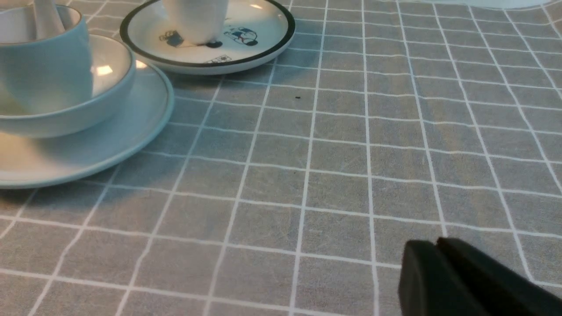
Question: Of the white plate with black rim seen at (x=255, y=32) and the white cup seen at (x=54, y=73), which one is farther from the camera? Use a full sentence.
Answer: Between the white cup seen at (x=54, y=73) and the white plate with black rim seen at (x=255, y=32), the one lying at greater depth is the white plate with black rim.

